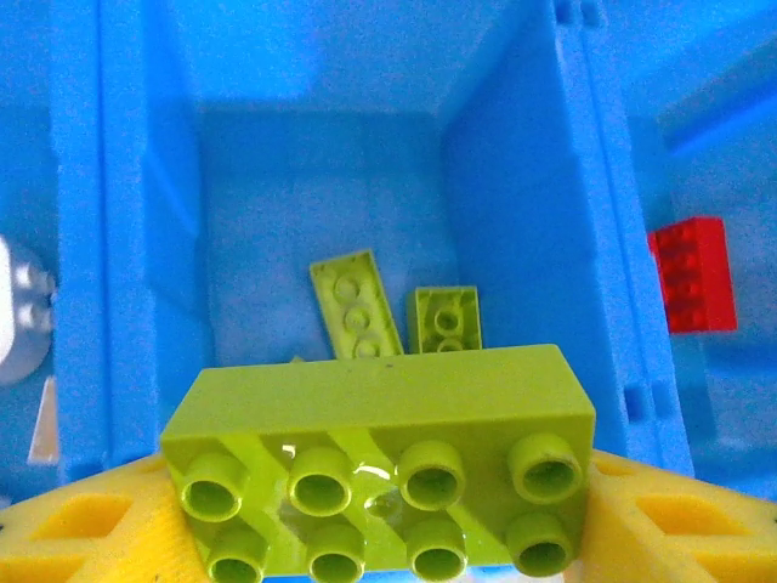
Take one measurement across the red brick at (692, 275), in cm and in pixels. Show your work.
True size: about 6.4 cm
Edges: (684, 220), (701, 333)
Apparent size = sqrt((701 - 684)^2 + (333 - 220)^2) = 114 px
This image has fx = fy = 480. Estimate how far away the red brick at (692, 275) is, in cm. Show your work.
Distance from the camera = focal length * true size / apparent size = 480 * 6.4 / 114 = 26.9 cm
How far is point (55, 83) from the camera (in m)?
0.12
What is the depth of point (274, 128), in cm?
24.6
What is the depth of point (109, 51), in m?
0.13
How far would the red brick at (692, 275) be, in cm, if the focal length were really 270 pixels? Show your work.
Distance from the camera = focal length * true size / apparent size = 270 * 6.4 / 114 = 15.2 cm
